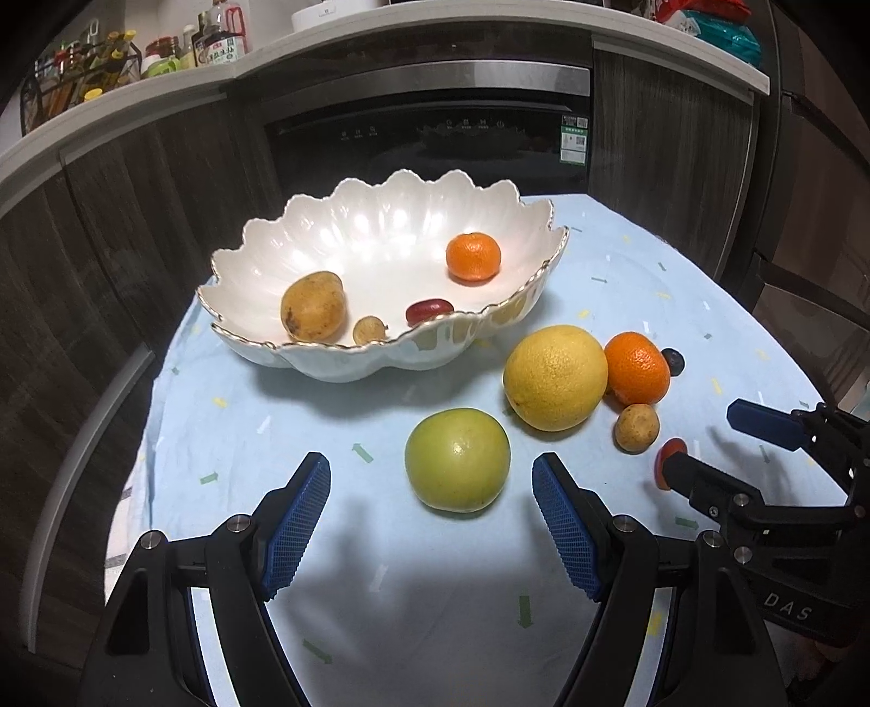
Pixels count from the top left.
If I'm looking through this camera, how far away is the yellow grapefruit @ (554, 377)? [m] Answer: 0.147 m
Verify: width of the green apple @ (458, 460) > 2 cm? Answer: yes
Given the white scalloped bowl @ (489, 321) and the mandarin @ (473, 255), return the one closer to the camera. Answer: the white scalloped bowl
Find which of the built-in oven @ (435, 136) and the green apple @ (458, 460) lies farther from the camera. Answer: the built-in oven
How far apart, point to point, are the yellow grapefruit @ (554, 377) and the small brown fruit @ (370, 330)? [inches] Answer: 4.5 in
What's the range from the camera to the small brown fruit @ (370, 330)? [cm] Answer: 20.6 cm
